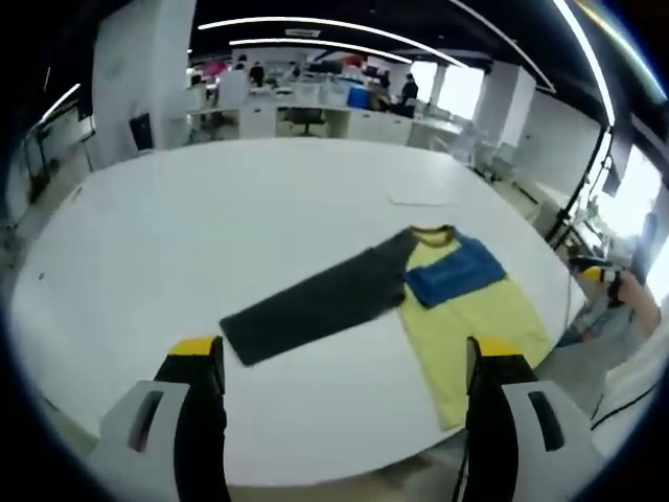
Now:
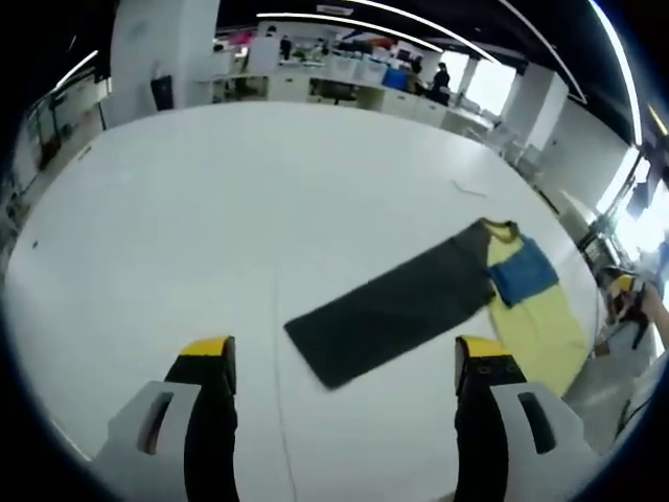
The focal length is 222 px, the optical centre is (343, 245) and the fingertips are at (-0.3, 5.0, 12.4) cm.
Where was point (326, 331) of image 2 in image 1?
[249, 325]
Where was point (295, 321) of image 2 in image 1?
[227, 319]
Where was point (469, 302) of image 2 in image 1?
[377, 304]
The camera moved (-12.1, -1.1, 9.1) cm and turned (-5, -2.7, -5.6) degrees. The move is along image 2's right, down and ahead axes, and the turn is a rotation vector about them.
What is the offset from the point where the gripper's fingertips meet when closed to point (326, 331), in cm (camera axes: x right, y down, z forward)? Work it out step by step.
Same point in image 1: (249, 325)
Lens distortion: too large to triangulate
Estimated depth ≈ 22.9 cm
Right of the camera ≈ -1.8 cm
Down from the camera ≈ 9.3 cm
Offset = (right, down, depth) - fingertips = (-1.8, 9.3, 22.9) - (-0.3, 5.0, 12.4) = (-1.5, 4.3, 10.5) cm
Between the fingers? no
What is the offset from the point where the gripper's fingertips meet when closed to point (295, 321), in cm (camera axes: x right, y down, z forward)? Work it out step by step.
Same point in image 1: (227, 319)
Lens distortion: too large to triangulate
Estimated depth ≈ 22.9 cm
Right of the camera ≈ -5.2 cm
Down from the camera ≈ 8.3 cm
Offset = (right, down, depth) - fingertips = (-5.2, 8.3, 22.9) - (-0.3, 5.0, 12.4) = (-4.9, 3.3, 10.5) cm
Between the fingers? no
